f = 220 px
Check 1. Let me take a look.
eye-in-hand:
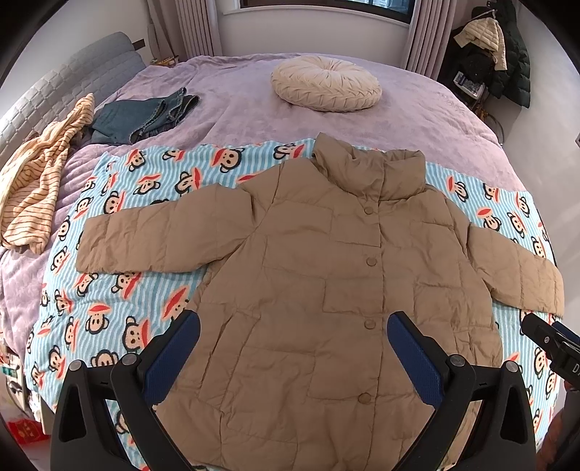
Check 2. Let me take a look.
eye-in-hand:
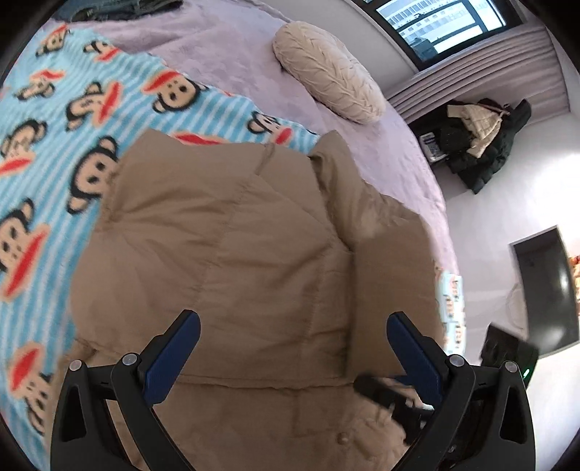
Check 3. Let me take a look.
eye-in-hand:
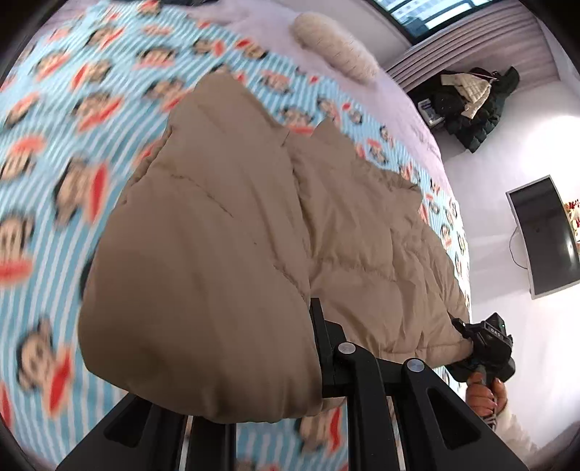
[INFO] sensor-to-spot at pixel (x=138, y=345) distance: 4.1 centimetres
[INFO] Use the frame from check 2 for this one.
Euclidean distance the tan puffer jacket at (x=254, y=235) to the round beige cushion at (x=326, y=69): 41.6 centimetres
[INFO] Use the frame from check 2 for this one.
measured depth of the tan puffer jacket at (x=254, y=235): 17.1 centimetres
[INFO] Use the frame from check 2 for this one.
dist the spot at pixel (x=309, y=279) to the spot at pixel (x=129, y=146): 22.0 centimetres
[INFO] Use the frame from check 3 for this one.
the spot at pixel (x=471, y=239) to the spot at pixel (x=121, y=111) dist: 184.9 centimetres
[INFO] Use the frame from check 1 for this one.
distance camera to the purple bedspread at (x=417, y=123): 56.7 centimetres
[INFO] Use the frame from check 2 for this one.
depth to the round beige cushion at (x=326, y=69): 35.1 centimetres
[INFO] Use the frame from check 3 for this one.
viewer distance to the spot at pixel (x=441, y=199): 66.1 centimetres
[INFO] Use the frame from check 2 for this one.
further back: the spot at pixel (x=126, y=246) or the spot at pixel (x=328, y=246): the spot at pixel (x=328, y=246)
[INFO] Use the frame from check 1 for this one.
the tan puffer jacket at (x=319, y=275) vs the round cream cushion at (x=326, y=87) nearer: the tan puffer jacket
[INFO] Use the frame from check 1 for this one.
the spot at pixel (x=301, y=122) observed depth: 55.5 centimetres
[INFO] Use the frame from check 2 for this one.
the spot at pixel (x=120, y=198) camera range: 12.4 centimetres
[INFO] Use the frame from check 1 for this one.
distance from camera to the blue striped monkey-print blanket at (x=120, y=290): 33.9 centimetres
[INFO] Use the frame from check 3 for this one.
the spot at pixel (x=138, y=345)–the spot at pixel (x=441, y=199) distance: 86.6 centimetres
